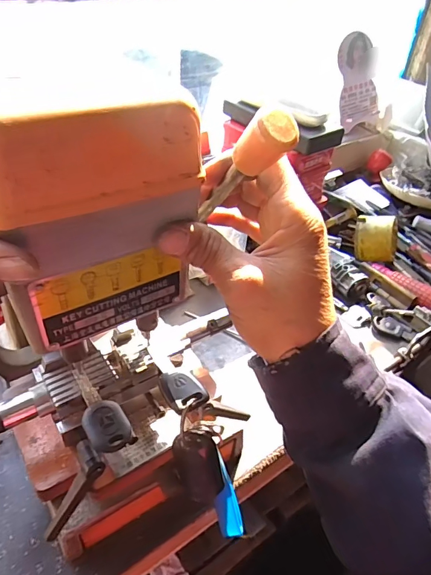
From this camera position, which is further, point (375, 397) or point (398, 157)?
point (398, 157)

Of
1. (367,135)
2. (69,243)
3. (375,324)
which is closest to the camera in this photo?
(69,243)

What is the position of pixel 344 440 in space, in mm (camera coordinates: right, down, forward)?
(74, 87, 236)

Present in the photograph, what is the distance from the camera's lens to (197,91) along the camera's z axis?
565 millimetres

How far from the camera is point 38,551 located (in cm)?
29.8

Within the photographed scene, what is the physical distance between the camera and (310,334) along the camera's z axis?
0.23 m

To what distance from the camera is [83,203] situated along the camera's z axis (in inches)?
7.46

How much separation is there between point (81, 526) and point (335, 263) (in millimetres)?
405

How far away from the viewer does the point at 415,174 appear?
65.7 centimetres

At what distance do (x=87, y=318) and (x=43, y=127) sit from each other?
0.364 feet

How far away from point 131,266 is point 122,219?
0.113 ft

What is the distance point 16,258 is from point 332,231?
0.54 m

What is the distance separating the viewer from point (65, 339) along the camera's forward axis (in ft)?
0.78

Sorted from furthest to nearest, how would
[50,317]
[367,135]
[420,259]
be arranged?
[367,135] > [420,259] > [50,317]

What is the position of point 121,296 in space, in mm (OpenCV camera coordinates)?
(-56, 5, 245)

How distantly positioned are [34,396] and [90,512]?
3.49 inches

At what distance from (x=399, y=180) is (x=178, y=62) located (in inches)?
15.24

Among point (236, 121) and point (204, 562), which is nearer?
point (204, 562)

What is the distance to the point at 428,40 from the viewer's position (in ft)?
2.33

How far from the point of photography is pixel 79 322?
238mm

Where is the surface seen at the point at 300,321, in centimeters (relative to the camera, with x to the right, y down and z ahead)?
(4.6, 1.9, 22.6)

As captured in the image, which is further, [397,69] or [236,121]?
[397,69]

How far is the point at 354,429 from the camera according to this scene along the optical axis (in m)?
0.23
